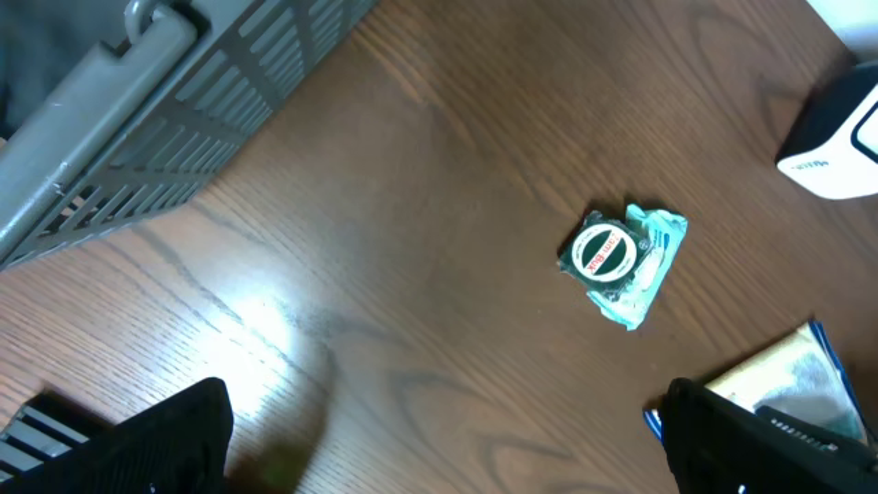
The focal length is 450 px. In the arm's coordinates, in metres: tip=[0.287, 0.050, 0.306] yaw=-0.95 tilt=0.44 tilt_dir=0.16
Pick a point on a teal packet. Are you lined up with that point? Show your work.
Teal packet: pixel (618, 255)
Where the gripper would land: (368, 261)
Error right in the picture: about 0.226 m
Error up in the picture: about 0.008 m
Picture right, in the arm's axes = (cos(yaw), sin(yaw)) = (cos(-0.95), sin(-0.95)) = (0.582, -0.813)
Picture up, in the arm's axes = (-sin(yaw), cos(yaw)) = (0.813, 0.582)
Move = error right * picture right + error up * picture up = 0.226 * (0.582, -0.813) + 0.008 * (0.813, 0.582) = (0.138, -0.179) m
Target = tip + move = (0.287, 0.050) + (0.138, -0.179) = (0.425, -0.129) m
Length of the move = sqrt(0.138^2 + (-0.179)^2) = 0.226 m
Lined up (within 0.02 m)? 0.226 >= 0.02, so no
